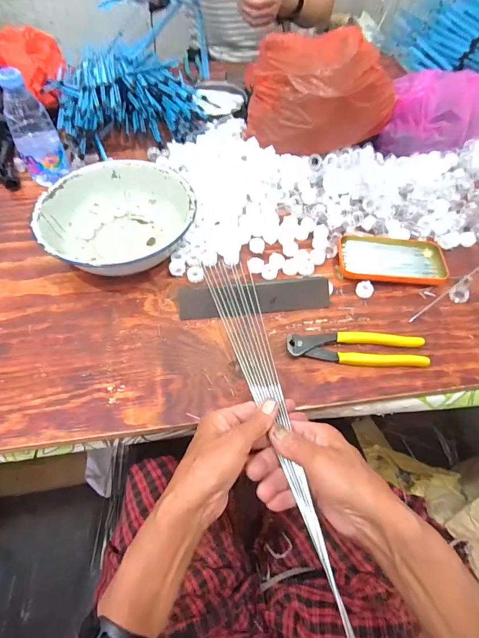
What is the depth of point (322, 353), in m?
0.442
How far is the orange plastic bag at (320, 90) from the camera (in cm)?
60.1
